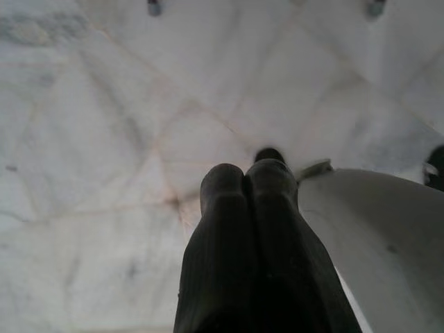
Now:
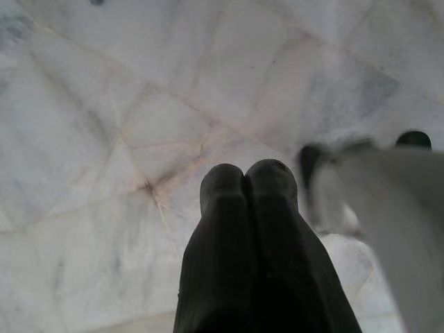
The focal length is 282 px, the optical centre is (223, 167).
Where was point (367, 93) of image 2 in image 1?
[412, 145]
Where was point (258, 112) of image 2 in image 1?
[297, 146]
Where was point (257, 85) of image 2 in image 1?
[300, 120]
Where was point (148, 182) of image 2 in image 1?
[176, 197]
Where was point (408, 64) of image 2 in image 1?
out of view
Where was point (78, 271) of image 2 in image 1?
[93, 271]
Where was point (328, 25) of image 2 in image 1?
[383, 71]
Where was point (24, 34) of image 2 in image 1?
[78, 33]
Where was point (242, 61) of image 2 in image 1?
[290, 93]
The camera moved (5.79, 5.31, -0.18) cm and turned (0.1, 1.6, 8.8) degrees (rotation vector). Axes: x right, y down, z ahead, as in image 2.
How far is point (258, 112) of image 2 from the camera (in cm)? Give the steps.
In image 1: (297, 146)
Lens distortion: small
Corrected for the turn = (297, 146) rotated by (-0.1, -1.6, -8.8) degrees = (285, 136)
Disparity in x = 285 - 258 = 27 px
Pixels from centre = 285 - 223 = 62 px
Depth = (focal length × move right - pixels from centre × move ahead) / disparity = (282 × 5.79 - 62 × (-0.18)) / 27 = (1632.78 - (-11.16)) / 27 = 1643.94 / 27 = 60.9 cm
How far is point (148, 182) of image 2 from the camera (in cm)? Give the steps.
In image 1: (176, 197)
Lens distortion: small
Corrected for the turn = (176, 197) rotated by (-0.1, -1.6, -8.8) degrees = (173, 205)
Disparity in x = 173 - 148 = 25 px
Pixels from centre = 173 - 223 = -50 px
Depth = (focal length × move right - pixels from centre × move ahead) / disparity = (282 × 5.79 - (-50) × (-0.18)) / 25 = (1632.78 - 9) / 25 = 1623.78 / 25 = 65.0 cm
